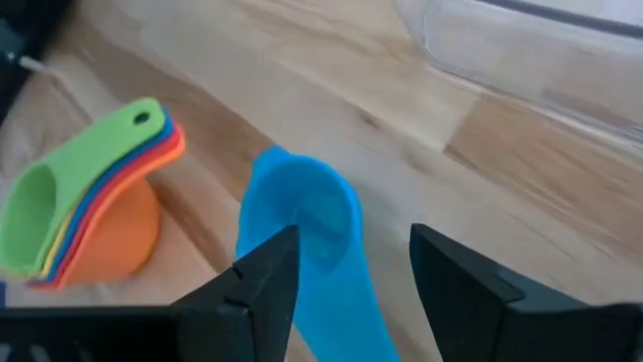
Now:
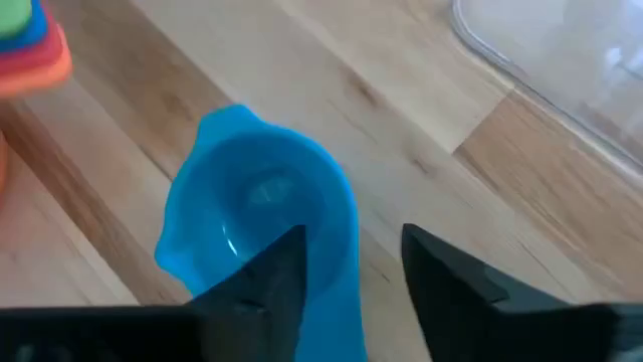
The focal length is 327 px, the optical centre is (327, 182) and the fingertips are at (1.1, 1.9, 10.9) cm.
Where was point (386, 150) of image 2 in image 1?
[391, 160]
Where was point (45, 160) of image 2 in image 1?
[177, 208]
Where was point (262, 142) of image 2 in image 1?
[291, 167]
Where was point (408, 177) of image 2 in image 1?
[412, 178]
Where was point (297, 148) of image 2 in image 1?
[314, 169]
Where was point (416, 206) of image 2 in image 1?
[421, 200]
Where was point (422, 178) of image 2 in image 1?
[423, 177]
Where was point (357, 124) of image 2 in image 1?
[366, 145]
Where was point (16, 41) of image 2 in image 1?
[156, 138]
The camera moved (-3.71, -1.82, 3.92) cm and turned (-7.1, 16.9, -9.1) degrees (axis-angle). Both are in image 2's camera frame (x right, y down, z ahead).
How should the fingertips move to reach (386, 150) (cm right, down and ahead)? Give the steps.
Same point in image 1: (391, 160)
Lens distortion: small
Corrected for the turn = (391, 160) rotated by (7.1, -16.9, 9.1) degrees = (300, 122)
Parallax in x = 300 - 386 = -86 px
Pixels from centre = 300 - 327 = -27 px
Depth = (focal length * move right - pixels from centre * move ahead) / parallax = (327 * (-3.71) - (-27) * 3.92) / (-86) = (-1213.17 - (-105.84)) / (-86) = -1107.33 / (-86) = 12.9 cm
Right of the camera = (x - centre x) * depth / focal length = (386 - 327) * 12.9 / 327 = 2.3 cm
Down from the camera = (y - centre y) * depth / focal length = (150 - 182) * 12.9 / 327 = -1.3 cm
From the fingertips = (right, down, depth) - fingertips = (2.3, -1.3, 12.9) - (1.1, 1.9, 10.9) = (1.2, -3.2, 2.0) cm
Is that point where the fingertips would close? no
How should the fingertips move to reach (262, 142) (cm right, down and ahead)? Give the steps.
Same point in image 1: (291, 167)
Lens distortion: small
Corrected for the turn = (291, 167) rotated by (7.1, -16.9, 9.1) degrees = (193, 109)
Parallax in x = 193 - 262 = -69 px
Pixels from centre = 193 - 327 = -134 px
Depth = (focal length * move right - pixels from centre * move ahead) / parallax = (327 * (-3.71) - (-134) * 3.92) / (-69) = (-1213.17 - (-525.28)) / (-69) = -687.89 / (-69) = 10.0 cm
Right of the camera = (x - centre x) * depth / focal length = (262 - 327) * 10.0 / 327 = -2.0 cm
Down from the camera = (y - centre y) * depth / focal length = (142 - 182) * 10.0 / 327 = -1.2 cm
From the fingertips = (right, down, depth) - fingertips = (-2.0, -1.2, 10.0) - (1.1, 1.9, 10.9) = (-3.1, -3.1, -0.9) cm
Is that point where the fingertips would close? no
